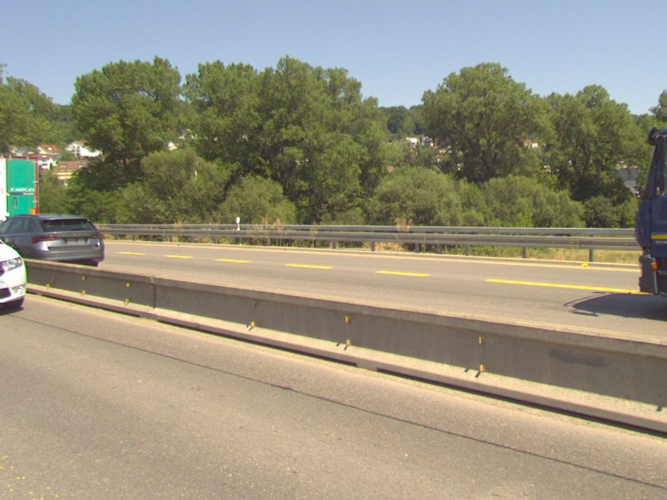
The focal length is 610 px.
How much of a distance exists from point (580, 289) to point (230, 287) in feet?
20.9

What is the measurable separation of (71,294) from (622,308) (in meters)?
8.48

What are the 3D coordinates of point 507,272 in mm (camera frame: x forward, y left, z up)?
(13581, -3981, -490)

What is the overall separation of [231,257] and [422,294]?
10565 millimetres

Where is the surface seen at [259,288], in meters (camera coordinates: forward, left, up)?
(11.44, 1.33, -0.67)

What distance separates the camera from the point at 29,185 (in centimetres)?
2875

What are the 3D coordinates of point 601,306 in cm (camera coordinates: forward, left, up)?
(853, -387, -80)

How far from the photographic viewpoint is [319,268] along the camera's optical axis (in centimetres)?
1526

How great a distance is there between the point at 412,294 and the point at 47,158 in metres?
23.8

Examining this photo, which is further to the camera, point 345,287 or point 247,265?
point 247,265

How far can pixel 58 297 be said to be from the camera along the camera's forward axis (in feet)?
34.9

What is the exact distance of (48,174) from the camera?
29100mm

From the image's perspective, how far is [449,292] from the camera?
10370 mm

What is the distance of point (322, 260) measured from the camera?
1773 cm

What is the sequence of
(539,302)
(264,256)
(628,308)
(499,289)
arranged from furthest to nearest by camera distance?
(264,256)
(499,289)
(539,302)
(628,308)

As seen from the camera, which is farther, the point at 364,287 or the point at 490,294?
the point at 364,287

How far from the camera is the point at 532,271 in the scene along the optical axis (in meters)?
13.6

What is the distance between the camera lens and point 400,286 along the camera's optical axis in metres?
11.3

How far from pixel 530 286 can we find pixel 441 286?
1633 millimetres

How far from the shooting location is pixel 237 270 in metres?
14.9

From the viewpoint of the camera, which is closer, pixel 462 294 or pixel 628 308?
pixel 628 308

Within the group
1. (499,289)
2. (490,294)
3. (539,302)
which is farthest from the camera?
(499,289)

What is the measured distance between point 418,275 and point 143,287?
636cm
